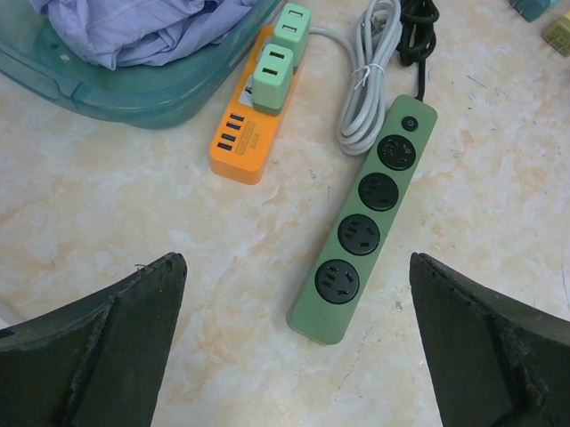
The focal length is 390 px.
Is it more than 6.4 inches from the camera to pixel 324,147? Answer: Yes
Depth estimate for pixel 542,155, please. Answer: About 15.9 inches
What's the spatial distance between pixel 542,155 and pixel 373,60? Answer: About 8.4 inches
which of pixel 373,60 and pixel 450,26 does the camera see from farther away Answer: Pixel 450,26
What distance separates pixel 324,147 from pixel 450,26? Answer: About 9.1 inches
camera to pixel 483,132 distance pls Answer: About 16.0 inches
